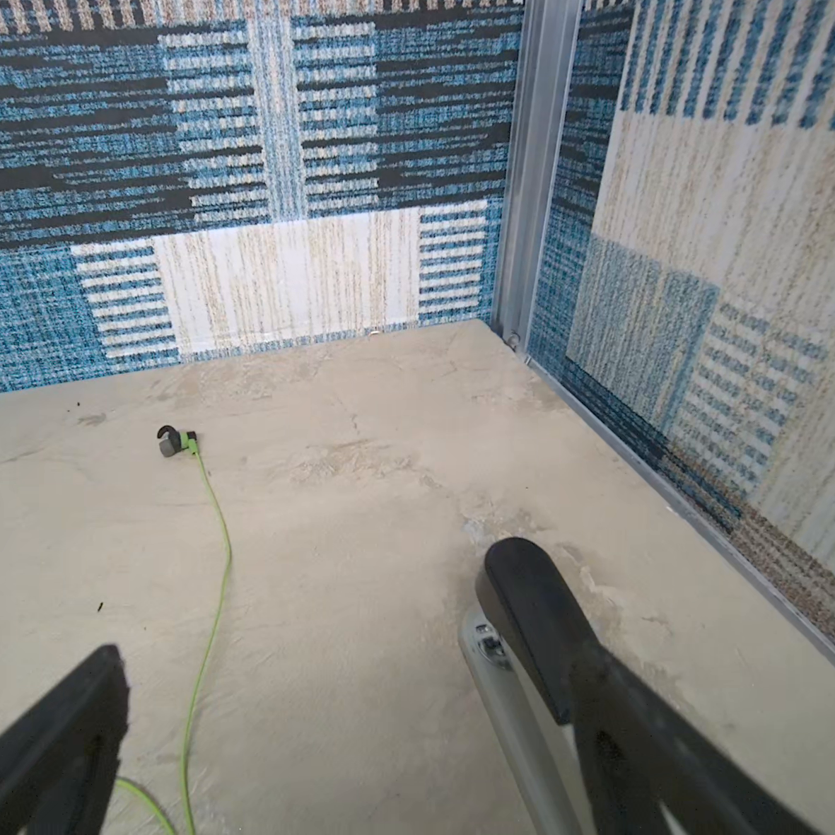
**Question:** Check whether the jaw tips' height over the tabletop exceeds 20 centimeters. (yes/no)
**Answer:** No.

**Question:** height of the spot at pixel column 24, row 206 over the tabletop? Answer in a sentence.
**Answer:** Relative to the tabletop, the height of the spot at pixel column 24, row 206 is 13.8 centimeters.

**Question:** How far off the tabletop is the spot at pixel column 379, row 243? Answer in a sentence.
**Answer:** Measured up from the tabletop, the spot at pixel column 379, row 243 is at 7.7 centimeters.

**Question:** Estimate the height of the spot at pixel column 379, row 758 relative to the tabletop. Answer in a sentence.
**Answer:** Relative to the tabletop, the height of the spot at pixel column 379, row 758 is 0.0 centimeters.

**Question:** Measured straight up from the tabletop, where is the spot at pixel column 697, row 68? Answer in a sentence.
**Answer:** The spot at pixel column 697, row 68 is 20.7 centimeters above the tabletop.

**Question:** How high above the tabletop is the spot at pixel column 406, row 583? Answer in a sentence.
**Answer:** The spot at pixel column 406, row 583 is 0.0 centimeters above the tabletop.

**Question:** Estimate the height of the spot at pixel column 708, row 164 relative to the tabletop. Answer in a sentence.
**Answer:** Measured up from the tabletop, the spot at pixel column 708, row 164 is at 16.2 centimeters.

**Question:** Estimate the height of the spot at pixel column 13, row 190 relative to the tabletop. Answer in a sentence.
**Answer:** The spot at pixel column 13, row 190 is 15.0 centimeters above the tabletop.

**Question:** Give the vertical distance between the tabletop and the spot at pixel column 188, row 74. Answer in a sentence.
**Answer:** The spot at pixel column 188, row 74 is 22.0 centimeters above the tabletop.

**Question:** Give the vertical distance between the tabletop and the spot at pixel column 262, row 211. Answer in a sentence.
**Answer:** The spot at pixel column 262, row 211 is 11.5 centimeters above the tabletop.

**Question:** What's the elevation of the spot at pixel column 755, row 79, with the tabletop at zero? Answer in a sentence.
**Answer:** Relative to the tabletop, the height of the spot at pixel column 755, row 79 is 20.2 centimeters.

